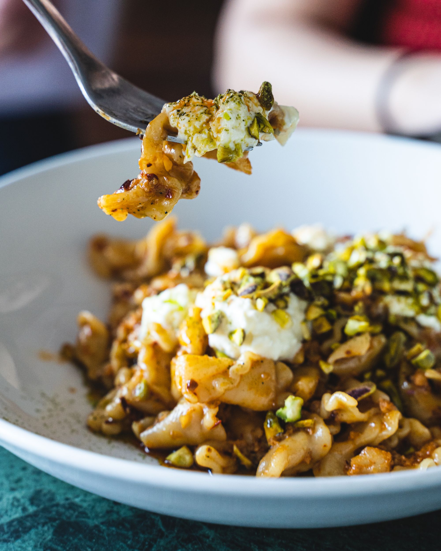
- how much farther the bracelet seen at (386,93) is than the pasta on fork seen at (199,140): 306 millimeters
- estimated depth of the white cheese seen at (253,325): 336 millimeters
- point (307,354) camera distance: 352 millimeters
